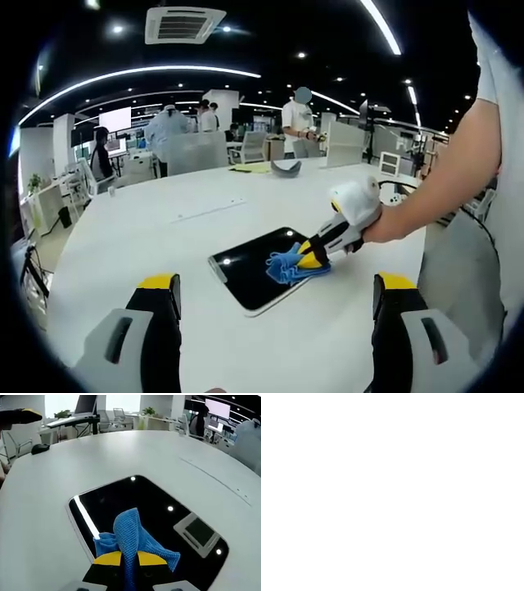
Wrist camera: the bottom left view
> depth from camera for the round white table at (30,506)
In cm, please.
About 17.3 centimeters
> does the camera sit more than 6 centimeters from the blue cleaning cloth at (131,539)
Yep
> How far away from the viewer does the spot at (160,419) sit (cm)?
About 317.1 centimeters
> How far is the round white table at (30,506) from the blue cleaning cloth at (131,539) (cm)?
About 20.2 centimeters
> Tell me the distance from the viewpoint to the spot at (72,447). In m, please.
About 0.436 meters
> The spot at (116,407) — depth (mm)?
About 3975 millimeters
